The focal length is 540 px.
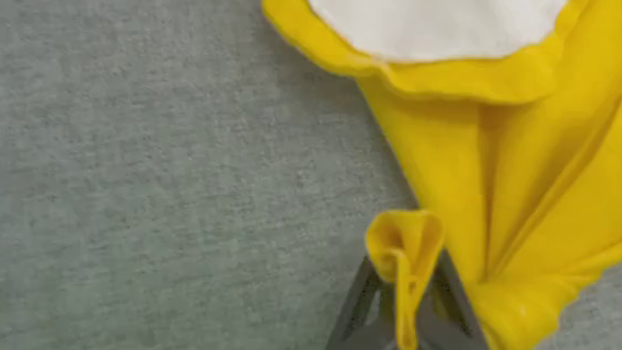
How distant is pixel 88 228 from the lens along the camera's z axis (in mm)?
125

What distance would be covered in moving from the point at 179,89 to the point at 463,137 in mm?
70

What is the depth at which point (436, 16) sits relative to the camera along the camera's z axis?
0.131 metres

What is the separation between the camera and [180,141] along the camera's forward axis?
0.436 ft

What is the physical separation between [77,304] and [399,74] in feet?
0.285

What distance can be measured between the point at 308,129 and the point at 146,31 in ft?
0.154

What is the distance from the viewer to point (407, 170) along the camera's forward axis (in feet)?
0.417

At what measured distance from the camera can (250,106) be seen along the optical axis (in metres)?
0.137

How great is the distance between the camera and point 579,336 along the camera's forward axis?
0.123m

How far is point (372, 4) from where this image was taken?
13.2 cm

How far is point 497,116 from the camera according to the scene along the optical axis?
0.128 meters

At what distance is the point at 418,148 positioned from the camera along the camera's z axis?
0.127 meters

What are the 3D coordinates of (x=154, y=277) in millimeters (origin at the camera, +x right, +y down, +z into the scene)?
(-34, 22, 122)

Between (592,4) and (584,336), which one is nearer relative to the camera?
(584,336)

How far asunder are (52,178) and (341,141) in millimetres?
66

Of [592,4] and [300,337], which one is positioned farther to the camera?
[592,4]

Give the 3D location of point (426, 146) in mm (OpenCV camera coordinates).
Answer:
(27, -7, 127)

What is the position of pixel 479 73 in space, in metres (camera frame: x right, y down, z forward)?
(0.040, -0.024, 0.126)

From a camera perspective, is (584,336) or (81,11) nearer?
(584,336)

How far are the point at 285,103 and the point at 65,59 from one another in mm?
53

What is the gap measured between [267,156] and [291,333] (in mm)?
42
